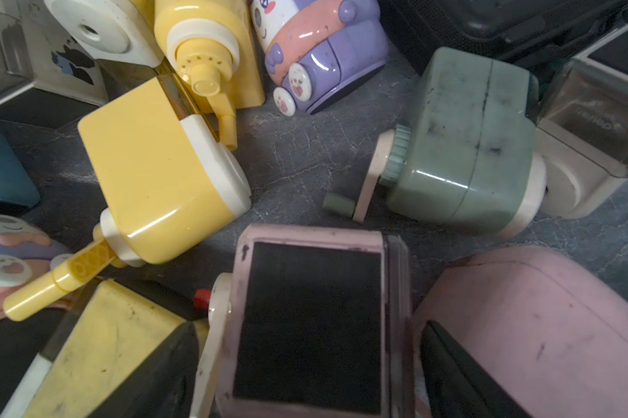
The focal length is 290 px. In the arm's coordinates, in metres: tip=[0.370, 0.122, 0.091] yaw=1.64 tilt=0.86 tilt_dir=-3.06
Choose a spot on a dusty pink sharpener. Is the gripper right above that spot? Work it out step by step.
Dusty pink sharpener: at (310, 323)
Spot straight below the gripper: (313, 348)
Gap right in the image: about 0.000 m
Gap up in the image: about 0.008 m
Image right, in the arm's axes = (cos(yaw), sin(yaw)) = (cos(1.64), sin(1.64)) = (-0.069, 0.998)
Image up, in the arm's axes = (-sin(yaw), cos(yaw)) = (-0.998, -0.069)
Move = gap right * image right + gap up * image up = 0.000 * (-0.069, 0.998) + 0.008 * (-0.998, -0.069) = (-0.008, -0.001) m
Target = tip + move = (0.370, 0.122) + (-0.008, -0.001) = (0.362, 0.121) m
Length of the move = sqrt((-0.008)^2 + (-0.001)^2) = 0.008 m
Lined up (within 0.02 m)? 0.008 < 0.02, so yes
